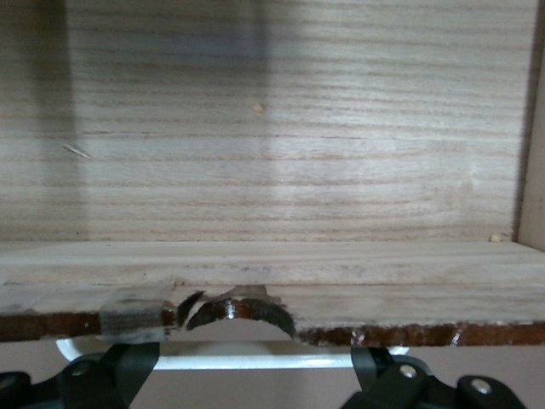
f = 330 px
the white handle at x=255, y=360 z distance from camera	201 mm
the spot at pixel x=145, y=158 distance to camera	177 mm
lens-to-spot at pixel x=467, y=49 distance	176 mm
the spot at pixel x=359, y=316 or the spot at pixel x=143, y=44 farther away	The spot at pixel x=143, y=44
the spot at pixel x=482, y=56 z distance from camera	177 mm
